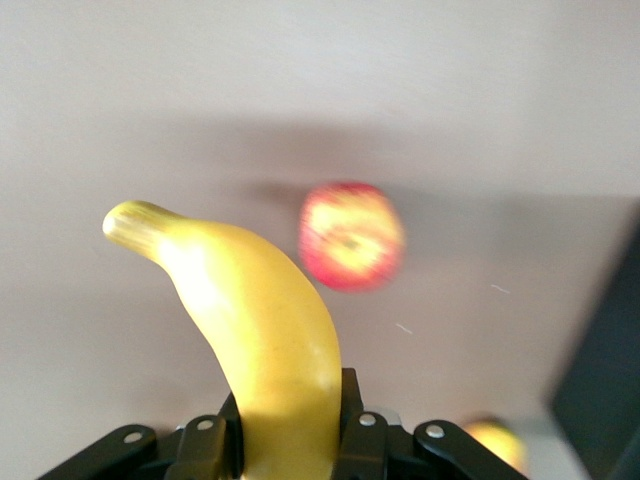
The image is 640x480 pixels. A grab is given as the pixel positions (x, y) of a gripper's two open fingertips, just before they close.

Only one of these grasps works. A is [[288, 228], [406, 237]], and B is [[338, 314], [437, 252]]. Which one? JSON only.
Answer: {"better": "A", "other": "misses"}

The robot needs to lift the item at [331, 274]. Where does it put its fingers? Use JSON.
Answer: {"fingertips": [[288, 244], [407, 220]]}

